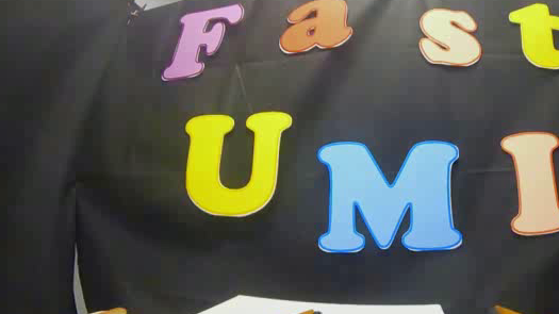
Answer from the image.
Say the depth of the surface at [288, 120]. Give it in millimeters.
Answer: 929 mm
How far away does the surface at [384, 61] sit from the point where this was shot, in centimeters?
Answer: 88.6 cm
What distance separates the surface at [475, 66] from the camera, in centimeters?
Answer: 79.7 cm
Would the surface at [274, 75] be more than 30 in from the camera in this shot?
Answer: Yes
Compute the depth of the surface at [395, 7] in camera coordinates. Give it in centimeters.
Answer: 94.1 cm
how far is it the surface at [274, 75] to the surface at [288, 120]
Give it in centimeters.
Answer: 18.2 cm
